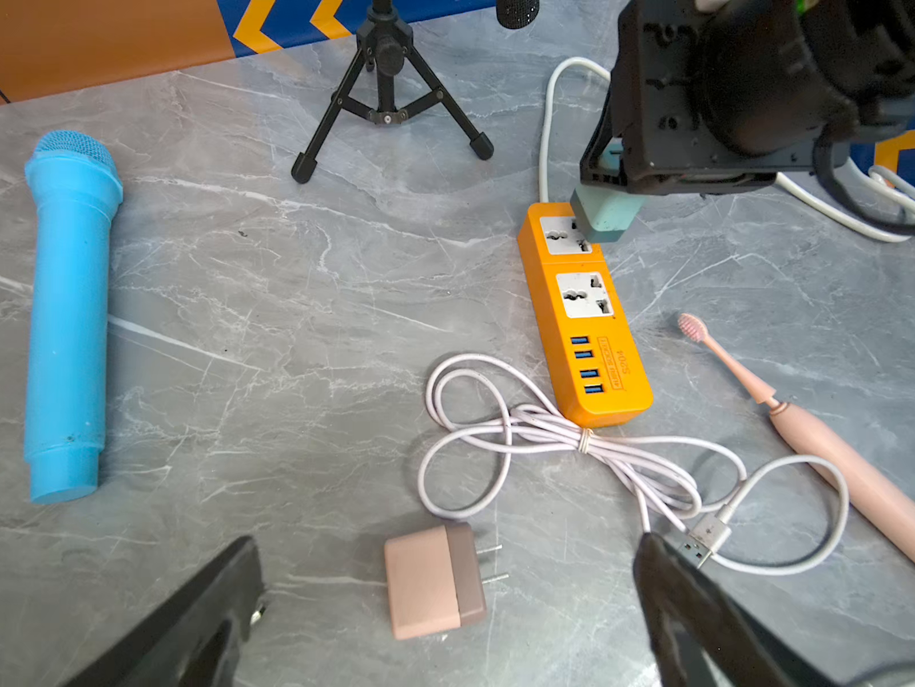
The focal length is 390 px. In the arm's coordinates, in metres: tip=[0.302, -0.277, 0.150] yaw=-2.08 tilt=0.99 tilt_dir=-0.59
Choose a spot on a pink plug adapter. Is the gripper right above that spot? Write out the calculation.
Pink plug adapter: at (429, 588)
Where the gripper would land: (424, 562)
Offset right in the picture: about 0.003 m
Offset up in the picture: about -0.010 m
Picture right, in the arm's axes = (cos(yaw), sin(yaw)) = (cos(-2.08), sin(-2.08)) = (-0.487, -0.873)
Picture up, in the arm's axes = (-sin(yaw), cos(yaw)) = (0.873, -0.487)
Move = offset right * picture right + offset up * picture up = 0.003 * (-0.487, -0.873) + (-0.010) * (0.873, -0.487) = (-0.010, 0.002) m
Target = tip + move = (0.302, -0.277) + (-0.010, 0.002) = (0.292, -0.275) m
Distance to move = sqrt((-0.010)^2 + 0.002^2) = 0.010 m
Lined up (within 0.02 m)? 0.010 < 0.02, so yes
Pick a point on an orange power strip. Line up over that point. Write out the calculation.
Orange power strip: at (584, 356)
Where the gripper would land: (424, 562)
Offset right in the picture: about 0.099 m
Offset up in the picture: about 0.108 m
Picture right, in the arm's axes = (cos(yaw), sin(yaw)) = (cos(-2.08), sin(-2.08)) = (-0.487, -0.873)
Picture up, in the arm's axes = (-sin(yaw), cos(yaw)) = (0.873, -0.487)
Move = offset right * picture right + offset up * picture up = 0.099 * (-0.487, -0.873) + 0.108 * (0.873, -0.487) = (0.046, -0.139) m
Target = tip + move = (0.302, -0.277) + (0.046, -0.139) = (0.348, -0.416) m
Distance to move = sqrt(0.046^2 + (-0.139)^2) = 0.146 m
Lined up already (within 0.02 m)? 0.146 >= 0.02, so no
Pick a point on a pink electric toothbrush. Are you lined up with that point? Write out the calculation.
Pink electric toothbrush: at (864, 487)
Where the gripper would land: (424, 562)
Offset right in the picture: about 0.272 m
Offset up in the picture: about 0.038 m
Picture right, in the arm's axes = (cos(yaw), sin(yaw)) = (cos(-2.08), sin(-2.08)) = (-0.487, -0.873)
Picture up, in the arm's axes = (-sin(yaw), cos(yaw)) = (0.873, -0.487)
Move = offset right * picture right + offset up * picture up = 0.272 * (-0.487, -0.873) + 0.038 * (0.873, -0.487) = (-0.099, -0.256) m
Target = tip + move = (0.302, -0.277) + (-0.099, -0.256) = (0.203, -0.533) m
Distance to move = sqrt((-0.099)^2 + (-0.256)^2) = 0.274 m
Lined up (within 0.02 m)? 0.274 >= 0.02, so no
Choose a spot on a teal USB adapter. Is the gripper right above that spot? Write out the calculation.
Teal USB adapter: at (605, 210)
Where the gripper would land: (424, 562)
Offset right in the picture: about 0.105 m
Offset up in the picture: about 0.180 m
Picture right, in the arm's axes = (cos(yaw), sin(yaw)) = (cos(-2.08), sin(-2.08)) = (-0.487, -0.873)
Picture up, in the arm's axes = (-sin(yaw), cos(yaw)) = (0.873, -0.487)
Move = offset right * picture right + offset up * picture up = 0.105 * (-0.487, -0.873) + 0.180 * (0.873, -0.487) = (0.106, -0.179) m
Target = tip + move = (0.302, -0.277) + (0.106, -0.179) = (0.408, -0.456) m
Distance to move = sqrt(0.106^2 + (-0.179)^2) = 0.208 m
Lined up (within 0.02 m)? 0.208 >= 0.02, so no
